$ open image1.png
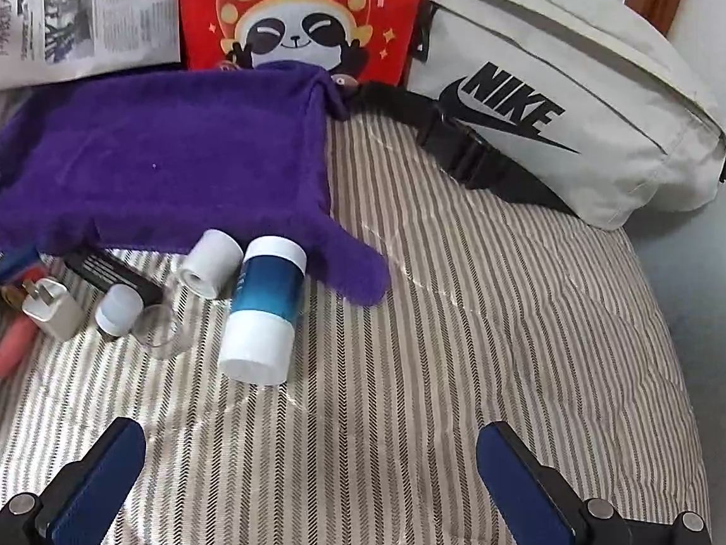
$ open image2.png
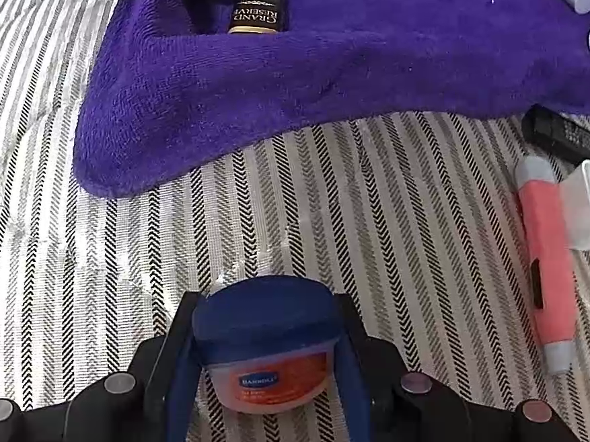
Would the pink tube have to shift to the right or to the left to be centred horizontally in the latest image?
left

